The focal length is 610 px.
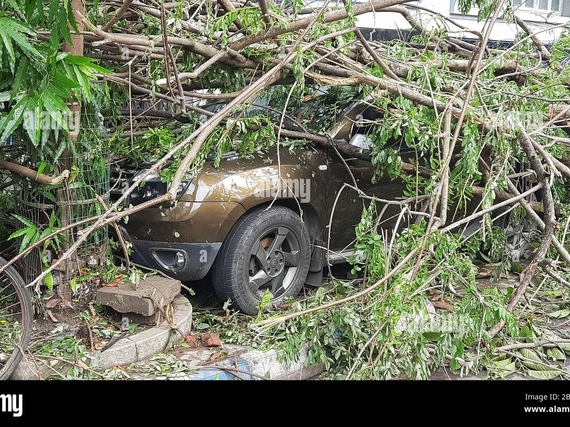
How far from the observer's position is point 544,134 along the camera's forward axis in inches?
197

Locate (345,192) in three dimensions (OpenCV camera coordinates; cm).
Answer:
(53, -19, 532)

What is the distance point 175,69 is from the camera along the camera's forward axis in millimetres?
3905

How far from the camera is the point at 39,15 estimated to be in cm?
311

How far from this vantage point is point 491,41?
26.5 feet

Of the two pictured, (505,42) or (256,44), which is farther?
(505,42)

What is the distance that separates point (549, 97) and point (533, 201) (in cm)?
99

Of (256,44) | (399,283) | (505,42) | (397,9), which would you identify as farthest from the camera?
(505,42)

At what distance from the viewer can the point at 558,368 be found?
413 cm

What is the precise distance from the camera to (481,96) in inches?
185

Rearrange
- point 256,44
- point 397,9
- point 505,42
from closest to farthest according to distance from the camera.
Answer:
point 256,44 → point 397,9 → point 505,42

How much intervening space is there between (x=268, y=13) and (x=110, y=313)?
7.98ft

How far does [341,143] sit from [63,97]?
262 cm

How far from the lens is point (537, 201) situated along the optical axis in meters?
6.00

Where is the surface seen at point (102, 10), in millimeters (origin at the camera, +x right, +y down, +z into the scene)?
(-1332, -1484, 4408)

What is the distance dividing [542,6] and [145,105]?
14220 mm

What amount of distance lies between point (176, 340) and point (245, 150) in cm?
150

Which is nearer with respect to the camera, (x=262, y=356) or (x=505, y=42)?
(x=262, y=356)

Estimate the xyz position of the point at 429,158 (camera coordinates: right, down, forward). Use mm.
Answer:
(1316, -504, 5534)

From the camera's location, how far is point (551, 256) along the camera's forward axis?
5523 mm

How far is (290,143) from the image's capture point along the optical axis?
504cm

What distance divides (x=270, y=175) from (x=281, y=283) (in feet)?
3.04

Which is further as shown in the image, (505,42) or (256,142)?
(505,42)
